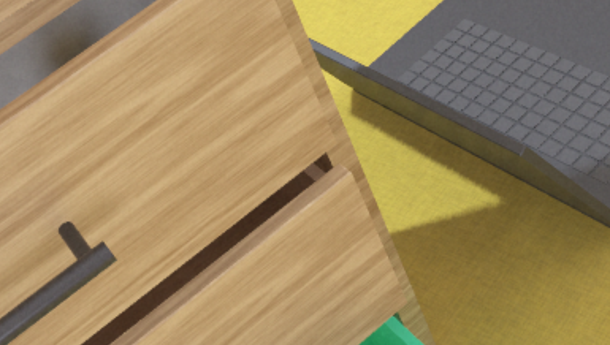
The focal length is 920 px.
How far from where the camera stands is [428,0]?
3.564 ft

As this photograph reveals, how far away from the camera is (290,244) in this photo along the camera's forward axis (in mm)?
516

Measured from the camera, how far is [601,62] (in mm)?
919

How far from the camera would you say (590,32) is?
95.1 centimetres

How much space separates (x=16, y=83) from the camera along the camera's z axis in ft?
1.862
